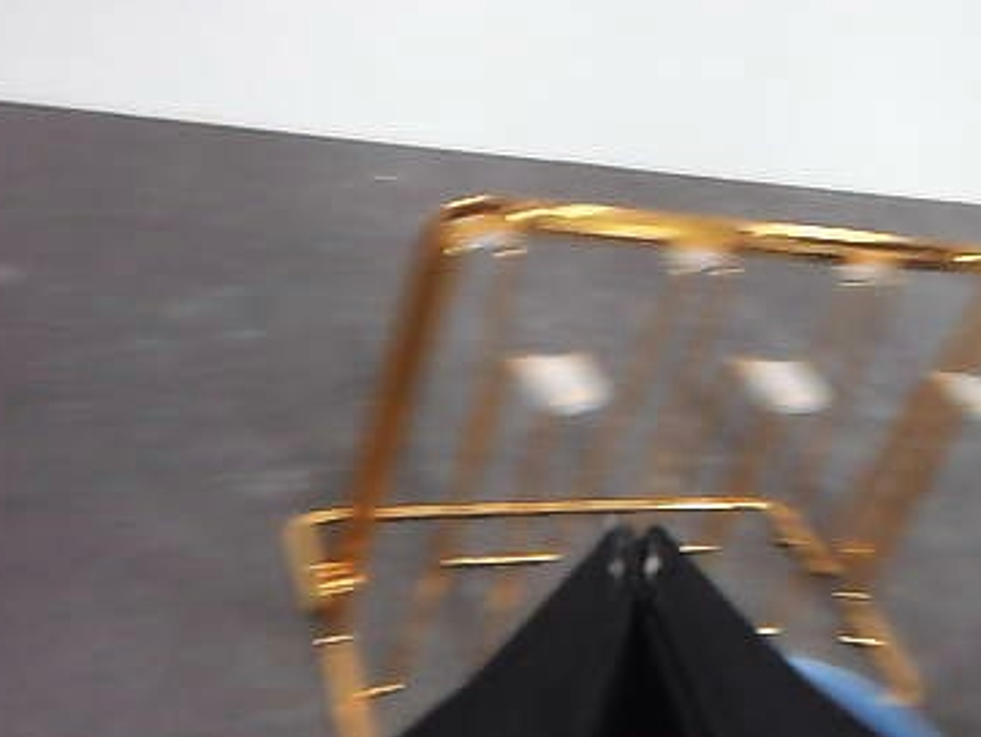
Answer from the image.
Input: What advance is still needed to bring the fingertips level with the rack near (724, 237)? Tell me briefly.
Output: The gripper's remaining advance to be level with the rack near (724, 237) is 25.5 centimeters.
Input: Which way is the rack near (724, 237) from the fingertips, left or right, and how far? Tell me briefly.
Output: Laterally, the rack near (724, 237) lies away from the gripper tips by 2.8 centimeters right.
